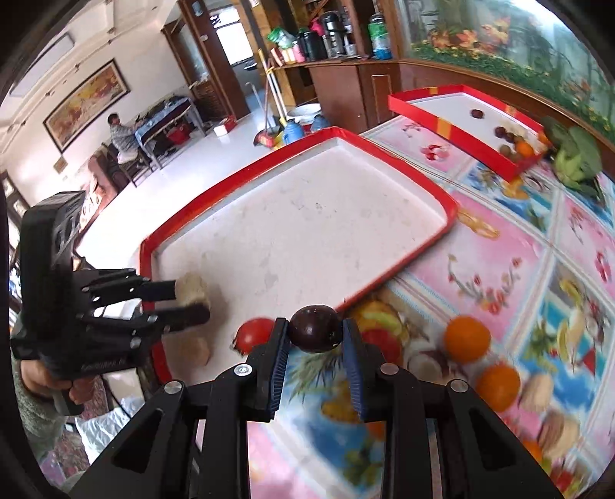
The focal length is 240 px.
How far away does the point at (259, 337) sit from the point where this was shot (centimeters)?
About 15.4 centimeters
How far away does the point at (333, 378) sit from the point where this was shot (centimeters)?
About 15.6 centimeters
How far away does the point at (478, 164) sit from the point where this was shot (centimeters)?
About 24.4 centimeters
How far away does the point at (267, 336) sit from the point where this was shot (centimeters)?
About 15.5 centimeters
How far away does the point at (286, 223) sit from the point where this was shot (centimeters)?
About 23.8 centimeters
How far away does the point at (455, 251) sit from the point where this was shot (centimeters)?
About 18.7 centimeters
